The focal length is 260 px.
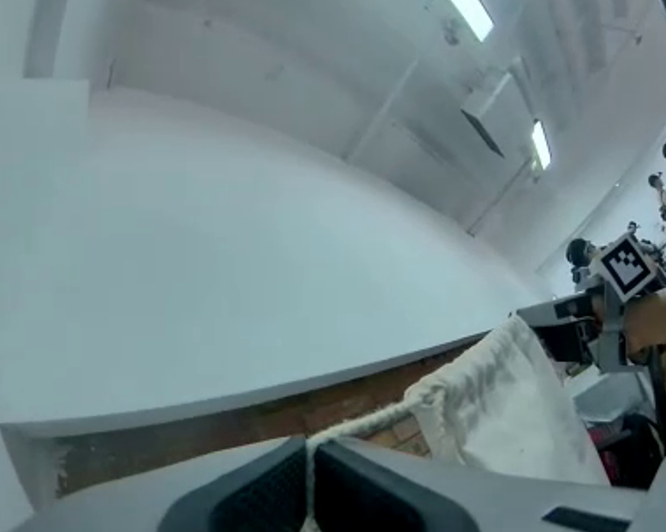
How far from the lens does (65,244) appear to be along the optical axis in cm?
33.6

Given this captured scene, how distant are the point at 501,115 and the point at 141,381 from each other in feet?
9.55

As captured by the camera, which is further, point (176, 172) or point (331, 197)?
point (331, 197)

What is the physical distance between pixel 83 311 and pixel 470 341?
48.38 inches

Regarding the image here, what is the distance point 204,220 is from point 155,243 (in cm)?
15.9

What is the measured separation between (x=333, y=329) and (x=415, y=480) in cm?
51.4

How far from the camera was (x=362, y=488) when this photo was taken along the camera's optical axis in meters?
0.07

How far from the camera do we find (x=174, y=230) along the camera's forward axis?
1.700 ft

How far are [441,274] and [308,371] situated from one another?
3.563 feet

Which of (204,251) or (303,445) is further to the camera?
(204,251)

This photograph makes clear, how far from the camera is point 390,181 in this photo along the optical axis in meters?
2.55

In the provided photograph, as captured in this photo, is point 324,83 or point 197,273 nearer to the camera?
point 197,273

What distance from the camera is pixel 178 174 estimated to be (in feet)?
2.27

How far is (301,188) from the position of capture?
1.11 m

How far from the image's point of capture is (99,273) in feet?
1.13

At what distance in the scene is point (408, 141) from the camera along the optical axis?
7.585ft

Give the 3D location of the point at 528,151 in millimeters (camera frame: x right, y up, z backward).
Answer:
(2348, 1431, -2815)

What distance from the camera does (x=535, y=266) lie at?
4341mm

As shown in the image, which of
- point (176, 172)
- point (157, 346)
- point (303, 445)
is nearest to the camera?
point (303, 445)

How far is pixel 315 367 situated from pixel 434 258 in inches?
47.32

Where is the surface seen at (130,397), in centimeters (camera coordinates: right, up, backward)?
(-25.5, -16.1, -25.1)

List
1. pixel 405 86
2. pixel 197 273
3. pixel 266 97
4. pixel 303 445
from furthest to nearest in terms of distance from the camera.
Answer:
pixel 405 86, pixel 266 97, pixel 197 273, pixel 303 445

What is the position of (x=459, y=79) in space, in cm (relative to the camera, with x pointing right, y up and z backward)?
(112.8, 166.4, -207.3)
